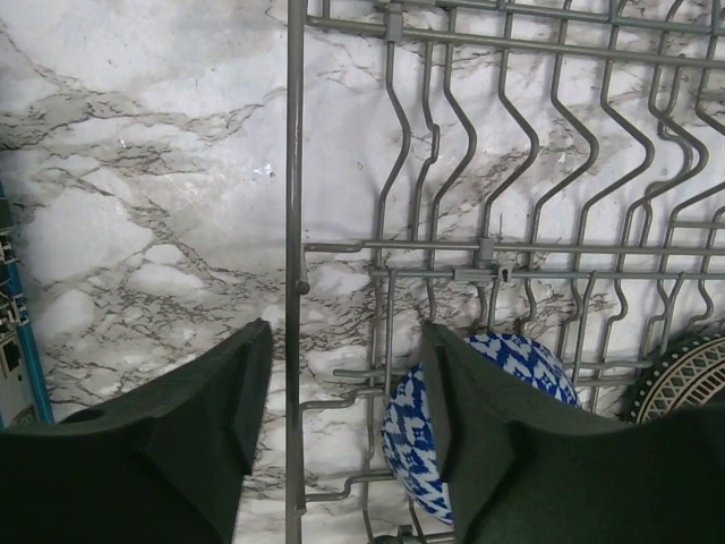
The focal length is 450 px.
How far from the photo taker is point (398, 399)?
23.9cm

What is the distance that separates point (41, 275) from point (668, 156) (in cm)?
33.8

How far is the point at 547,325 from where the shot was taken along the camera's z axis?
264 mm

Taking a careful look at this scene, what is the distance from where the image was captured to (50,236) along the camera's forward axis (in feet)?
0.68

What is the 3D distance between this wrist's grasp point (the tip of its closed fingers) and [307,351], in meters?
0.10

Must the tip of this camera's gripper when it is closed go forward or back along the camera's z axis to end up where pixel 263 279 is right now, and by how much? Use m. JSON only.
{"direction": "forward", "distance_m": 0.080}

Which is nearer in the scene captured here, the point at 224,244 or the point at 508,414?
the point at 508,414

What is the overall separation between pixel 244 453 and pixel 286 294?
0.12 m

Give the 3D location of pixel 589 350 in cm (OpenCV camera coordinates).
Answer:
(13.8, 4.5, 27.4)

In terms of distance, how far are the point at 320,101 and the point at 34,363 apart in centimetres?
19.0

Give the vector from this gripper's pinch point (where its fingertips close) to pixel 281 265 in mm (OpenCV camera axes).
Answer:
(-37, -25, 80)

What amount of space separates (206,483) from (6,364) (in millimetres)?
172

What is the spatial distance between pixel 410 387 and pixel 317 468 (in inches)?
3.17

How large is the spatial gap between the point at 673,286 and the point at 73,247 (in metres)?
0.34

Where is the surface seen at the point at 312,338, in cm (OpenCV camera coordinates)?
(-2.9, 3.3, 24.2)

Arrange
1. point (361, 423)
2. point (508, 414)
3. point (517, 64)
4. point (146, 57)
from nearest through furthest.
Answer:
point (508, 414)
point (146, 57)
point (517, 64)
point (361, 423)

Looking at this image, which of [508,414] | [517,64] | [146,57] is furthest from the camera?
[517,64]

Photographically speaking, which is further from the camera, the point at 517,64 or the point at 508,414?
the point at 517,64

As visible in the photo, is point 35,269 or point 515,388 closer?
point 515,388

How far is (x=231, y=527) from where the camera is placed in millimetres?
106

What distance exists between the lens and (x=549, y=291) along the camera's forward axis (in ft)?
0.85

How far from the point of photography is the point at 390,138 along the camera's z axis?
22.2 cm

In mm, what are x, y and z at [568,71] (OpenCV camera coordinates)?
(105, -107, 230)

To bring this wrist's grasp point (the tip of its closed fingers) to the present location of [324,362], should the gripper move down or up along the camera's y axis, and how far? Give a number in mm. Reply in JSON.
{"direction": "down", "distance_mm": 28}

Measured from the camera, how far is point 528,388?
3.54 inches

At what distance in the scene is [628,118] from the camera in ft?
0.79

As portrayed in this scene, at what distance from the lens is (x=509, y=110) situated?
22.8 cm
